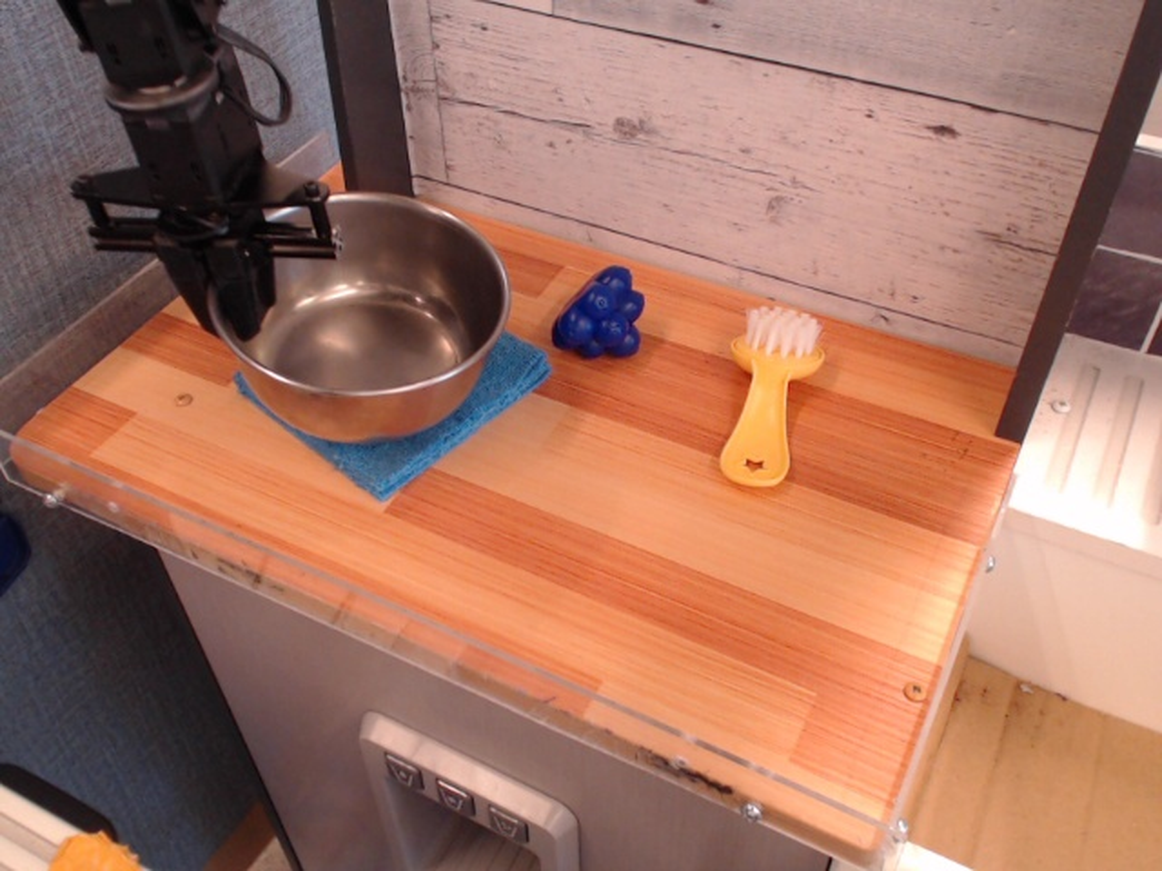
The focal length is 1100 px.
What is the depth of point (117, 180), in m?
0.431
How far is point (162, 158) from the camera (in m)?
0.403
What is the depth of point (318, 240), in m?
0.428
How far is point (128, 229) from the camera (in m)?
0.438
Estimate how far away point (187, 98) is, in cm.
38.3
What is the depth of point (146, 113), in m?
0.381
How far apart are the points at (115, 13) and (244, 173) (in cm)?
7.7
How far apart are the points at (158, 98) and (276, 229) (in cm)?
6.8
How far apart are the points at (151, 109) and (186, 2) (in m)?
0.038
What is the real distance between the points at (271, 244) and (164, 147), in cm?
5.3
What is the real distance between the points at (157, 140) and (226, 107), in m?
0.030
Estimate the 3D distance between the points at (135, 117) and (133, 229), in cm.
5.9
